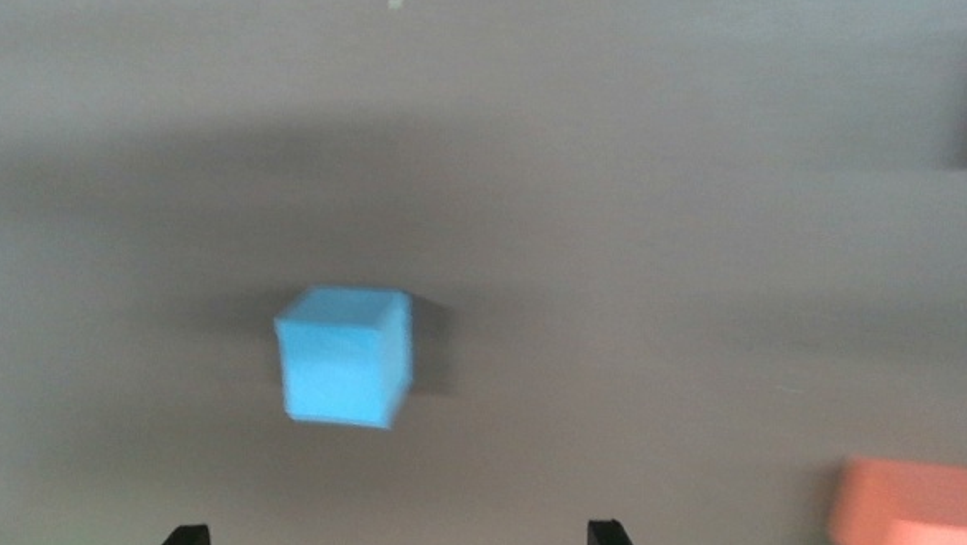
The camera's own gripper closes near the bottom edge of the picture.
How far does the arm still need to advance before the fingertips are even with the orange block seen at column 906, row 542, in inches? about 6.1 in
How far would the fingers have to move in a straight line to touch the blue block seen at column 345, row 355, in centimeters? about 17.0 cm
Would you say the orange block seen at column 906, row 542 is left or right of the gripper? right
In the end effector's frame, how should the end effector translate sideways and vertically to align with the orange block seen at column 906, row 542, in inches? right by 10.0 in; down by 3.3 in
